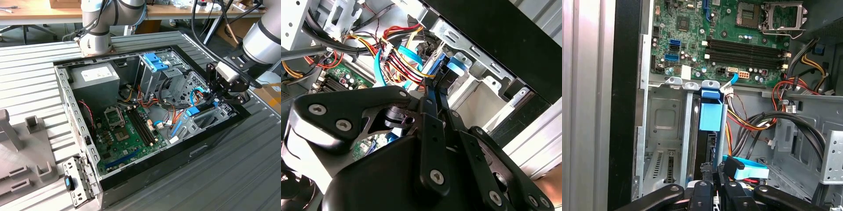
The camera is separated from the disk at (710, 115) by 169 millimetres.
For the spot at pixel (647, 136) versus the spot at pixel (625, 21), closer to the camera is the spot at pixel (625, 21).
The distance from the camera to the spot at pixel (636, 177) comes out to 153 millimetres.
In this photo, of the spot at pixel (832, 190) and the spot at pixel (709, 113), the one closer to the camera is the spot at pixel (709, 113).
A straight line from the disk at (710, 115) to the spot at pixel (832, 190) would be 187 millimetres long.
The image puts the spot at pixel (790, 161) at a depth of 296 millimetres.
